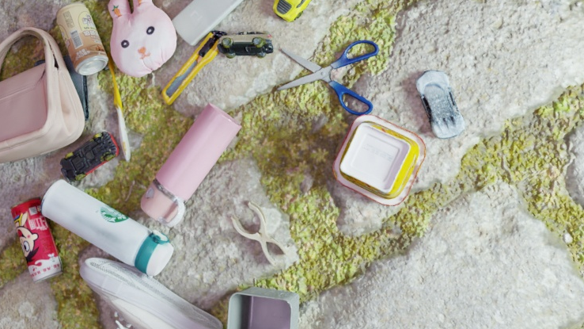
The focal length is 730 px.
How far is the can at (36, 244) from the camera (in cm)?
121.1
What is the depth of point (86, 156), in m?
1.20
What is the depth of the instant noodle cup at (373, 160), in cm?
103.6
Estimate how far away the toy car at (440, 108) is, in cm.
106.7
